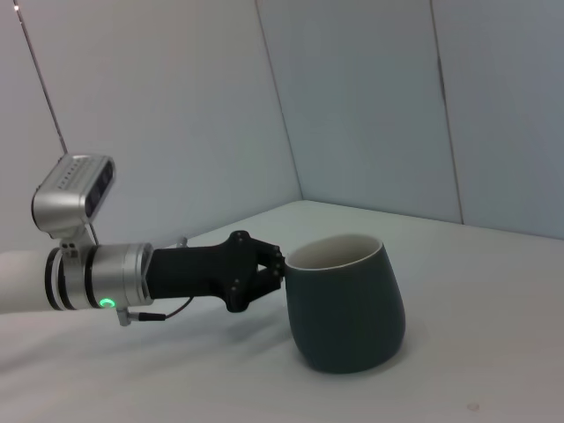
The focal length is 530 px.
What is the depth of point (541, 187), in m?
0.576
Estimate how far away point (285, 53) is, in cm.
91.8
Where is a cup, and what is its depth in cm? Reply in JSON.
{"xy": [345, 306], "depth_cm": 41.3}
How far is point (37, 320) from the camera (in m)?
0.693
